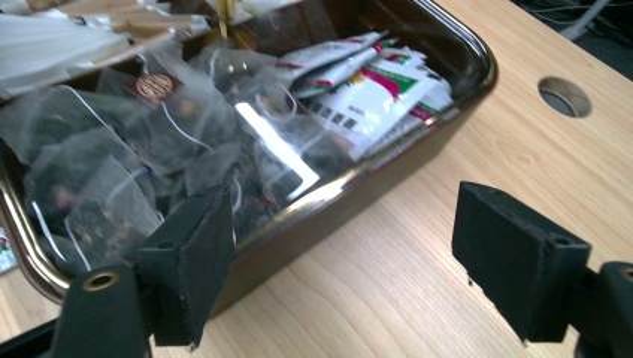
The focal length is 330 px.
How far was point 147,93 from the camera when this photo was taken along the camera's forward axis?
0.15m

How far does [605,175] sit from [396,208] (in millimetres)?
180

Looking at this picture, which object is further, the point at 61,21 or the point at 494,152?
the point at 494,152

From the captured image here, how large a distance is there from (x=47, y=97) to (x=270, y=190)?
0.11m

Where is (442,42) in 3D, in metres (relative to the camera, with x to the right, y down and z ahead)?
(0.087, -0.094, 0.222)

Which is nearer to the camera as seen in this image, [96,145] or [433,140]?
[96,145]

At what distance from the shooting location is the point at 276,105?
0.16 metres

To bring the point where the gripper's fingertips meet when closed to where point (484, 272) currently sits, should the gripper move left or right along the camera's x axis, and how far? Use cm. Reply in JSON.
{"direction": "right", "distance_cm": 3.4}

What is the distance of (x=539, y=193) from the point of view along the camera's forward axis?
232mm

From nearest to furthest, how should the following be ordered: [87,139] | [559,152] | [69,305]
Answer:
[69,305], [87,139], [559,152]

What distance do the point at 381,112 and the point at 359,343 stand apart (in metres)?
0.12

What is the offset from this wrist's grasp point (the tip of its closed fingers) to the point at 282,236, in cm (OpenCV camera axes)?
(-2.2, 1.6, 1.5)

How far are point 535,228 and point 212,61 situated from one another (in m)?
0.16

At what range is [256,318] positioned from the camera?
164 millimetres

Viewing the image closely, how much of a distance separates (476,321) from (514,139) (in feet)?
0.49

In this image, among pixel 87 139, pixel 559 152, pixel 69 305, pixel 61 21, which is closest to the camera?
pixel 69 305

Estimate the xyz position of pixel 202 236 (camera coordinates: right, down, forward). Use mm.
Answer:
(-25, 13, 73)

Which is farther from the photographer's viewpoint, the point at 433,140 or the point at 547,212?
the point at 547,212

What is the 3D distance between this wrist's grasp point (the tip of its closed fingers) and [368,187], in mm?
51

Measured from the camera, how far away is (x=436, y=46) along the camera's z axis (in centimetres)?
22.7

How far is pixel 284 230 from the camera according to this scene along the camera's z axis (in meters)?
0.13

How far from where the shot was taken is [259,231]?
12.2 cm

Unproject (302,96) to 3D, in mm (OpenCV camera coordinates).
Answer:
(-8, -46, 182)

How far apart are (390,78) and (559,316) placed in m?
0.16

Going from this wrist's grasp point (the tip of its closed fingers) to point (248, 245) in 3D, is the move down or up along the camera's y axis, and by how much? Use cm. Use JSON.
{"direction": "down", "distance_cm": 1.8}

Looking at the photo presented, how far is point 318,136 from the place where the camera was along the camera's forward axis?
0.15m

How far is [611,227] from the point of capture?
226mm
